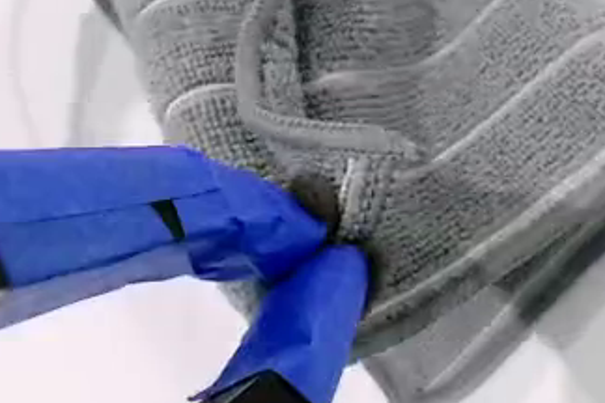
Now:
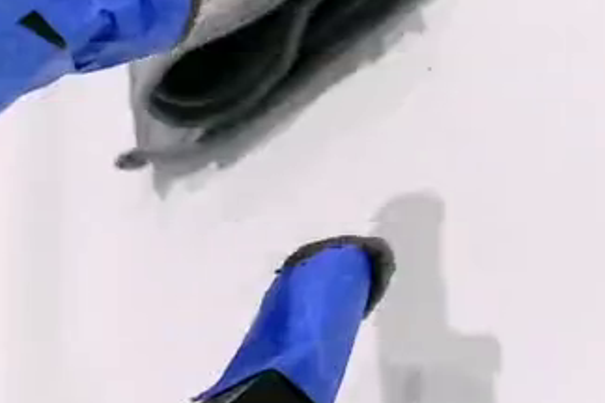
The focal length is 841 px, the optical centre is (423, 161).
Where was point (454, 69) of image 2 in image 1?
out of view
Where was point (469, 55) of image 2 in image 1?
out of view
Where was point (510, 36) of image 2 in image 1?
out of view
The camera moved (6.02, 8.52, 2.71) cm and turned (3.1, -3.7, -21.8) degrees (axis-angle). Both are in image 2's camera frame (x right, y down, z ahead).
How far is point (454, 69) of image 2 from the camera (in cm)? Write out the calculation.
Match in image 1: out of view, so can't triangulate
Estimated depth ≈ 15.8 cm
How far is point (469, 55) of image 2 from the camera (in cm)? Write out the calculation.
Match in image 1: out of view, so can't triangulate
Estimated depth ≈ 15.7 cm
